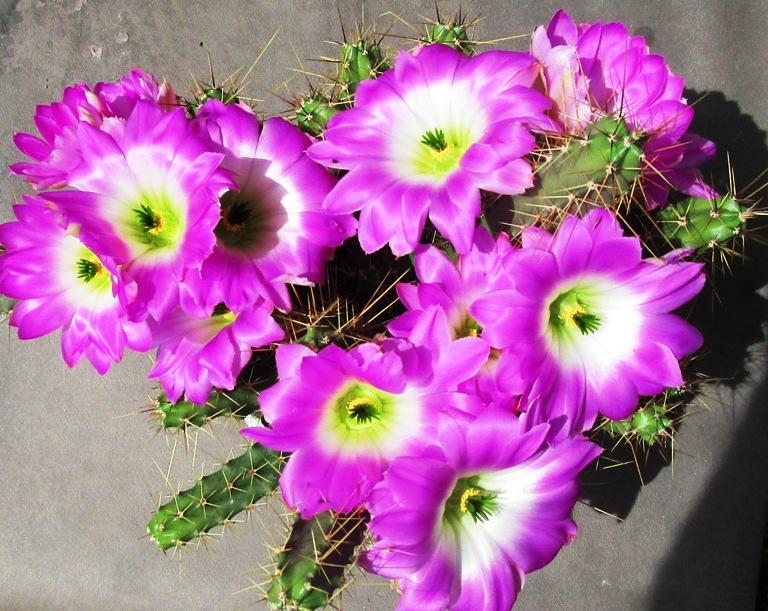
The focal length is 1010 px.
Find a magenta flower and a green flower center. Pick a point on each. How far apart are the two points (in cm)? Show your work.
Magenta flower: pixel (432, 144), depth ≈ 35.0 cm
Green flower center: pixel (156, 222), depth ≈ 33.5 cm
Difference across the image ≈ 9.7 cm
Depth difference = 35.0 - 33.5 = 1.5 cm
Total distance = √(difference across the image² + depth difference²) = √(9.7² + 1.5²) = 9.8 cm
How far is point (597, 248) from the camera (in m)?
0.319
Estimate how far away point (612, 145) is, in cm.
32.2
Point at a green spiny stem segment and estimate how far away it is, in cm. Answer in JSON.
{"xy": [217, 497], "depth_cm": 43.4}
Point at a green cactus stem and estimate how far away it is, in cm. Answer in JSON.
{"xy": [581, 172], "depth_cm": 33.4}
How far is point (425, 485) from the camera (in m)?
0.316
